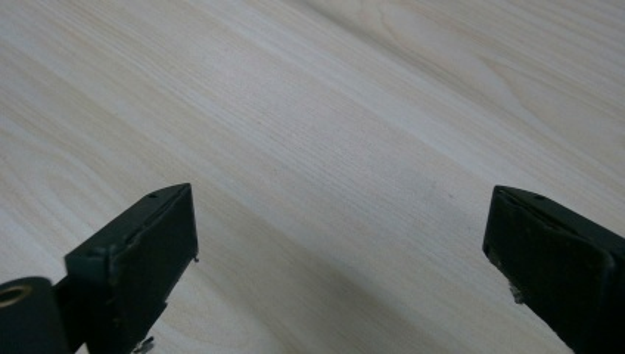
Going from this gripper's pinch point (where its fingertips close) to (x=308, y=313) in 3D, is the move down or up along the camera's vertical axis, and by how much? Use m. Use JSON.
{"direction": "down", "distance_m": 0.055}

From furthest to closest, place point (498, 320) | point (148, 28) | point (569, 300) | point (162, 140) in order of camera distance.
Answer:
point (148, 28), point (162, 140), point (498, 320), point (569, 300)

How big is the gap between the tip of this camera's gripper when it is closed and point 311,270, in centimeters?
5.4

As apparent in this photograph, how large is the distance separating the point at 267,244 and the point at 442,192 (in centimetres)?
9.2

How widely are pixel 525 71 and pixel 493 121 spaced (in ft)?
0.140

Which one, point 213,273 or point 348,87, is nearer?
point 213,273

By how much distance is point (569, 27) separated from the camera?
7.89 inches

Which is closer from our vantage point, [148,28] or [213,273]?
[213,273]

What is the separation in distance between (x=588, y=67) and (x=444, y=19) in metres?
0.090

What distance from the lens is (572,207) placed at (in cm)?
16.2

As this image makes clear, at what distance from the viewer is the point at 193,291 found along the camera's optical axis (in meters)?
0.146

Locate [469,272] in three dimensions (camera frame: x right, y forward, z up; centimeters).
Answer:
(7.5, 15.1, -4.5)

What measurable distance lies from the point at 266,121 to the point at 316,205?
2.11 inches

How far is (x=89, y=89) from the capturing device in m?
0.178

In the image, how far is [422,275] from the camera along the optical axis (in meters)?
0.150

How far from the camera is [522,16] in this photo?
202 mm

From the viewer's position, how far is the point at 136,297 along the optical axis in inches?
2.55

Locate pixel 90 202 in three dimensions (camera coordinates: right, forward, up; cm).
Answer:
(-11.0, 15.8, -1.3)

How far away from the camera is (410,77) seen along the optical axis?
0.185m

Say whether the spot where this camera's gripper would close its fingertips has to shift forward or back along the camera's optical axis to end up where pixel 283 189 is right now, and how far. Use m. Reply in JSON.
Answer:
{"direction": "forward", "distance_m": 0.050}

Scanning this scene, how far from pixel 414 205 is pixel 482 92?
0.267 feet

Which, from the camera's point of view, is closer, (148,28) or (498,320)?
(498,320)

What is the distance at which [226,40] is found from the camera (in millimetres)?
190

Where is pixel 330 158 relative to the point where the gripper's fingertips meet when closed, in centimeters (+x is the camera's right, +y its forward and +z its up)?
(0.1, 5.6, 1.6)

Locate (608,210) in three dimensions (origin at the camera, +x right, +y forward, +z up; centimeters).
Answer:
(15.1, 16.2, -1.7)

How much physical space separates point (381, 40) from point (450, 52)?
42 mm

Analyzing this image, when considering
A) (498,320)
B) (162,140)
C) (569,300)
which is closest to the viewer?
(569,300)
